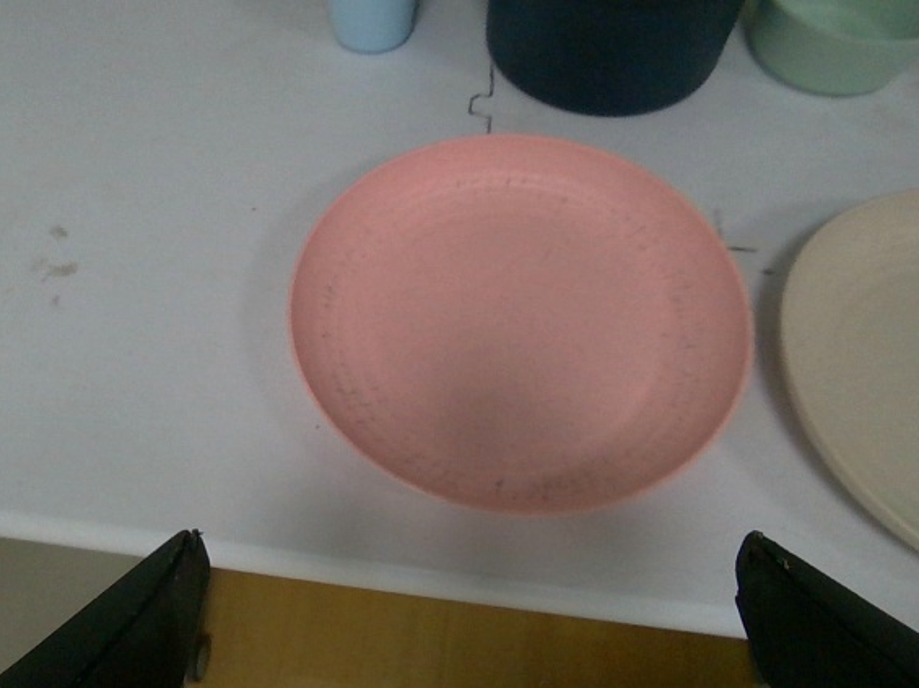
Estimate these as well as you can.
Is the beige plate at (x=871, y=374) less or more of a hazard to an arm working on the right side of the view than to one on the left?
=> more
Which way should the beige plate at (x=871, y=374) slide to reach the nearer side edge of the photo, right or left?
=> right
